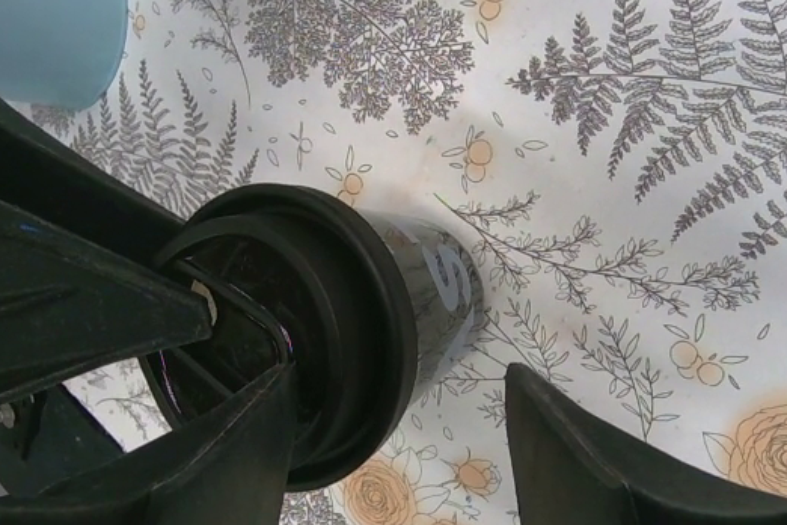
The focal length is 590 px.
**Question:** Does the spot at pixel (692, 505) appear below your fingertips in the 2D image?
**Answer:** Yes.

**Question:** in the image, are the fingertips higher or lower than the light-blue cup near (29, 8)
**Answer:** Lower.

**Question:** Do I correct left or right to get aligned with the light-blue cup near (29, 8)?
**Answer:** Left.

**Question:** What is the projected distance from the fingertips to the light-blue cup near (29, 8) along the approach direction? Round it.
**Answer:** Around 21 cm.

